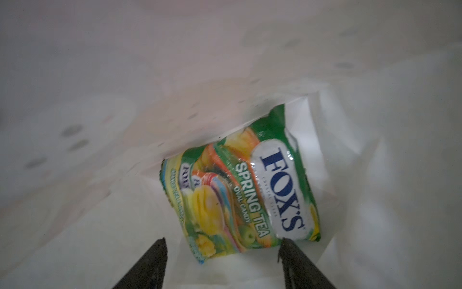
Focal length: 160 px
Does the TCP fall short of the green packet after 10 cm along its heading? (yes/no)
no
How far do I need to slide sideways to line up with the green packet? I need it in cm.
Best guess: 1.5 cm right.
